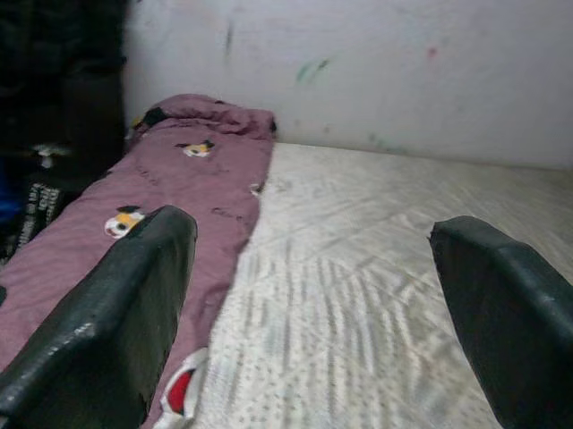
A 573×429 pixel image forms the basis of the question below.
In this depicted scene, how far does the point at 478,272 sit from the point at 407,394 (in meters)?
0.521

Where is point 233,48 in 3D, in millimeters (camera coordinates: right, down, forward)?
(-190, -569, 1285)

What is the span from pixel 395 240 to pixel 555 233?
19.45 inches

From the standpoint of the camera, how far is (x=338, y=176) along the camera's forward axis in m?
1.181

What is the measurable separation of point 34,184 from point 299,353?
0.958m

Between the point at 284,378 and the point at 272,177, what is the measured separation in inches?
26.99

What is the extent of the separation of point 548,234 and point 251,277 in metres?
0.831

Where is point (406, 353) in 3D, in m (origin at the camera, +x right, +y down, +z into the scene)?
(0.189, 0.228, 0.584)

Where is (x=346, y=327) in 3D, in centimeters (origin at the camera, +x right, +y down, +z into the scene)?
(9.9, 19.8, 61.8)

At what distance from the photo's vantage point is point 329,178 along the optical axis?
3.826 feet

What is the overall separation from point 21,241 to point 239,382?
0.952 metres

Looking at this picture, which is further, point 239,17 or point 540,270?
point 239,17

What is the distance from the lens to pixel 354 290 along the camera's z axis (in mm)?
707

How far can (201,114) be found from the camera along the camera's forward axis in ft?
4.282

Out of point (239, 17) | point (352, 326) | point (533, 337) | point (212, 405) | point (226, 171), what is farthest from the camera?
point (239, 17)

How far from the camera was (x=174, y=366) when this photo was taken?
483mm

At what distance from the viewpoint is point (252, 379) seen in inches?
20.30

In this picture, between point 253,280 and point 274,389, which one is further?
point 253,280

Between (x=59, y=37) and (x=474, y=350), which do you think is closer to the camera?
(x=474, y=350)

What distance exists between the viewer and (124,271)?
0.065 m

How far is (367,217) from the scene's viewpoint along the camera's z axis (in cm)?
96.5

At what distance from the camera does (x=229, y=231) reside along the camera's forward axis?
79.6cm

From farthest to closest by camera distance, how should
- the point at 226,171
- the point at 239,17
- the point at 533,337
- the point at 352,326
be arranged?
the point at 239,17 → the point at 226,171 → the point at 352,326 → the point at 533,337
